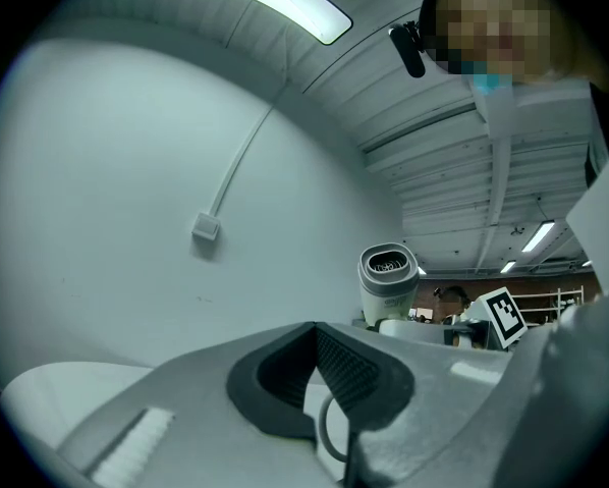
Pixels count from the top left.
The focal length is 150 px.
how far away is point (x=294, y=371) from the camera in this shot 7.7 cm
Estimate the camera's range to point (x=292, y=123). 81.8 cm
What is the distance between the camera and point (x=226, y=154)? 58.0 cm
